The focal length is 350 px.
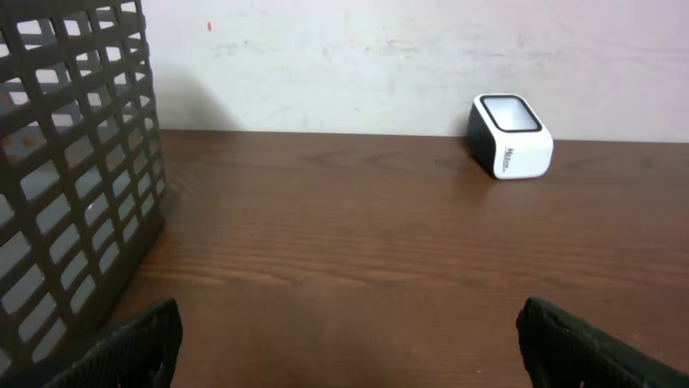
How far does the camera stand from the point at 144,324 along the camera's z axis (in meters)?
0.08

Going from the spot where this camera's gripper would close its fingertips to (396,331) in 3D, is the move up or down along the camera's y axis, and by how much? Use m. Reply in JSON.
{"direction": "down", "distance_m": 0.078}

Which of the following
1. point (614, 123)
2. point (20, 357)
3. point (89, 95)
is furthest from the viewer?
point (614, 123)

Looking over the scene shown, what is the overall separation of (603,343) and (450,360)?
0.724ft

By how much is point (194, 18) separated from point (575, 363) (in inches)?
24.07

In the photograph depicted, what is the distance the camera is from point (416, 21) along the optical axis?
1.719 ft

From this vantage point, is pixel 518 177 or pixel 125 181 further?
pixel 518 177

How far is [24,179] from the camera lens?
194 mm

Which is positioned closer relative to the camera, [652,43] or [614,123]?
[652,43]

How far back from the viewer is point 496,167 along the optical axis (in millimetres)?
481

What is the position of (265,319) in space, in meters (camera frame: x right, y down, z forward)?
(-0.068, 0.104, 0.289)

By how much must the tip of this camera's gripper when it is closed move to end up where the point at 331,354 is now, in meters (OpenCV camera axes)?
(-0.011, 0.088, 0.170)

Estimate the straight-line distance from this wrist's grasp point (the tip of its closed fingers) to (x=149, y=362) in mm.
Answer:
49

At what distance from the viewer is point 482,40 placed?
0.54 m

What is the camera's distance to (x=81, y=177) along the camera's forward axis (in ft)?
0.77

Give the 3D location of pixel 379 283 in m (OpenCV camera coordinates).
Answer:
(0.030, 0.084, 0.326)

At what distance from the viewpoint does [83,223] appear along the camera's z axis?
23.4 cm

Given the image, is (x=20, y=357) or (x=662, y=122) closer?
(x=20, y=357)

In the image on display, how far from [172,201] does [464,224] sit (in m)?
0.35

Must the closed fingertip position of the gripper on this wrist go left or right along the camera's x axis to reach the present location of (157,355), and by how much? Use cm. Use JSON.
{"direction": "left", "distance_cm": 4.6}

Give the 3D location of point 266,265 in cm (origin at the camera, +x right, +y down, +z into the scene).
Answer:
(-7.9, 7.0, 34.1)

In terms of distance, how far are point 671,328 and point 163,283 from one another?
1.454ft

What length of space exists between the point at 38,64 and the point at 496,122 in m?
0.48

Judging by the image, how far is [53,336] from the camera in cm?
21.7

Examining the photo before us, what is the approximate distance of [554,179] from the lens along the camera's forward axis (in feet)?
1.64

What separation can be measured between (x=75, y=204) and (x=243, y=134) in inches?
15.81

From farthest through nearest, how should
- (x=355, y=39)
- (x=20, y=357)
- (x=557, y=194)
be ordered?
(x=355, y=39) → (x=557, y=194) → (x=20, y=357)
